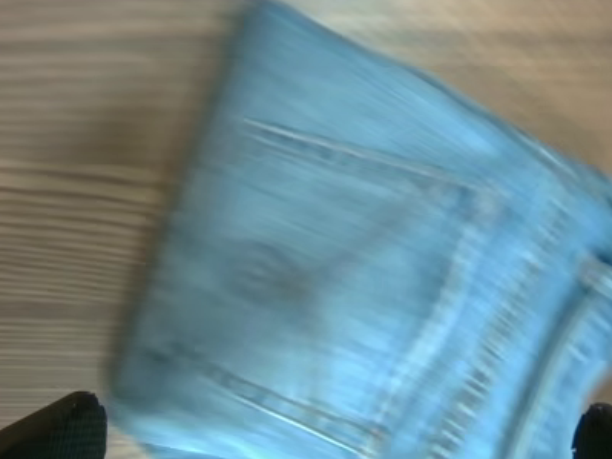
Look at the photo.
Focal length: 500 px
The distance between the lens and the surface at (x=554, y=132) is 0.275 m.
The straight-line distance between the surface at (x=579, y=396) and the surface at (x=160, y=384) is 0.226 m.
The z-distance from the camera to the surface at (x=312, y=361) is 0.237 m.
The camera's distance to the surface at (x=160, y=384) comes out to 0.237 m.
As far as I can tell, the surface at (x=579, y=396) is 0.267 m from the camera.
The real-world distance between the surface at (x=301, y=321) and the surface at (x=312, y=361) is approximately 0.022 m.
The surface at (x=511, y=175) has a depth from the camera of 0.230 m.
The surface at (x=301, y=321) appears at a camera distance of 0.232 m.
